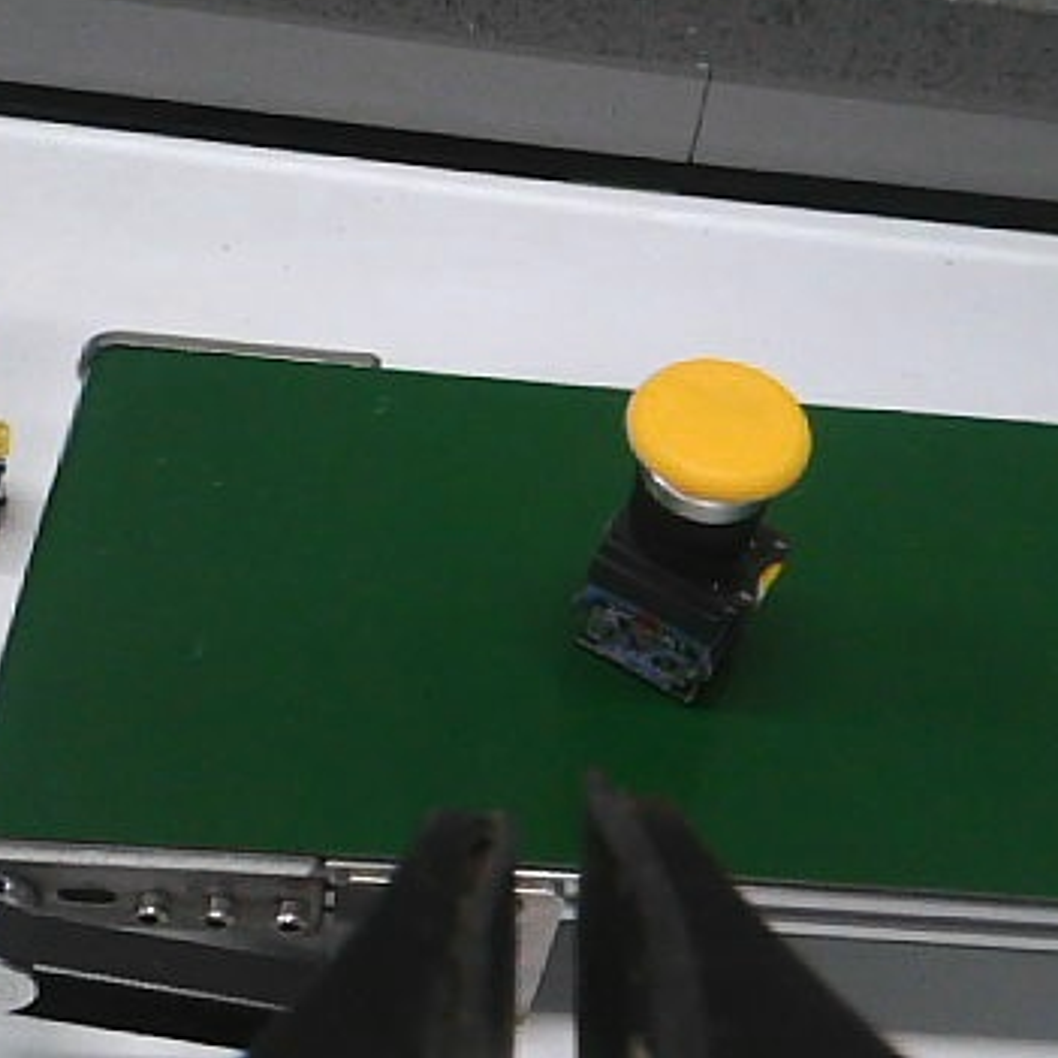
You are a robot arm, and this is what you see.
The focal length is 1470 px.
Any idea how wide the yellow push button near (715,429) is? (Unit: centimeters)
3.7 cm.
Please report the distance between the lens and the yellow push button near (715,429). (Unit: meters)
0.297 m.
